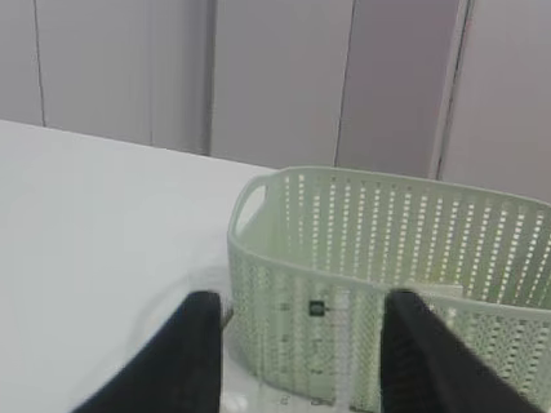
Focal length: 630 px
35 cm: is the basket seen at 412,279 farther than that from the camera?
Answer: yes
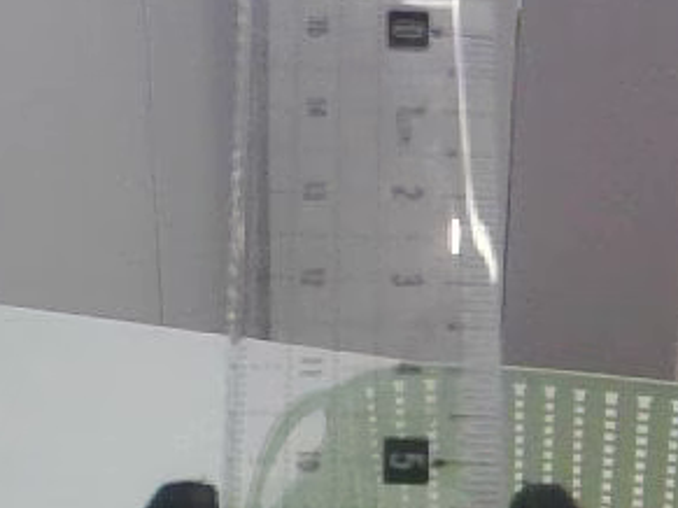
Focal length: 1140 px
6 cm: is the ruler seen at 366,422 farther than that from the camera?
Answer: yes
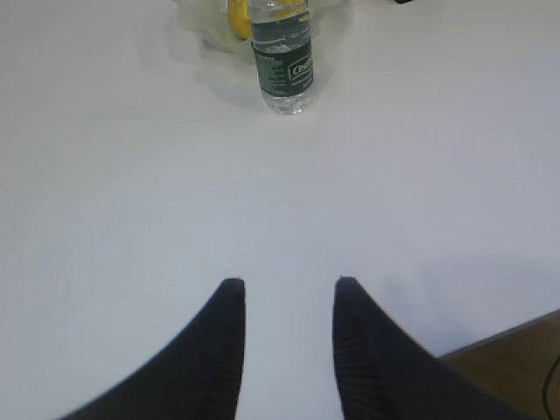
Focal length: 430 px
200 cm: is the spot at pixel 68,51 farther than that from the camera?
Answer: no
